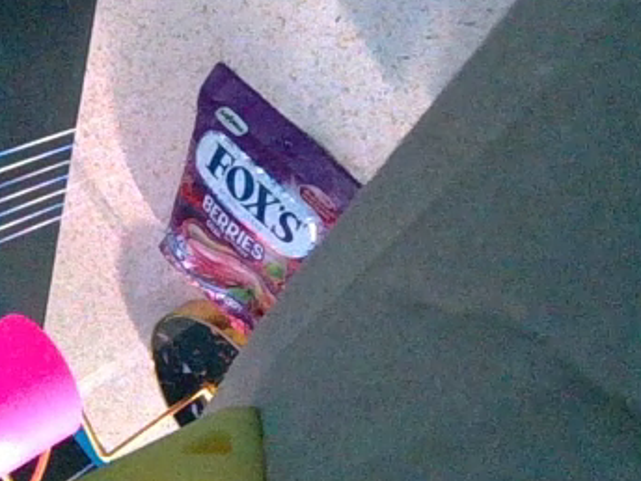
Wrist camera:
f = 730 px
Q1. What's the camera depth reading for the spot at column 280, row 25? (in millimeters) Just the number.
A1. 397

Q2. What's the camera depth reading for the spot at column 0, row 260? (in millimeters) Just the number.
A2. 640

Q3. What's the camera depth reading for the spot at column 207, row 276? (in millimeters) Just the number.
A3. 500

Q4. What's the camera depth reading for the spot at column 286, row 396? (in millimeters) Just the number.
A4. 90

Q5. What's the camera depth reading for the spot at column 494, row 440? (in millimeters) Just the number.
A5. 74

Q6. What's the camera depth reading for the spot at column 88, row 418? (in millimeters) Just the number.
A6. 805

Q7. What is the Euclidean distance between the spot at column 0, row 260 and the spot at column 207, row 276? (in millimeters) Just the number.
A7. 252

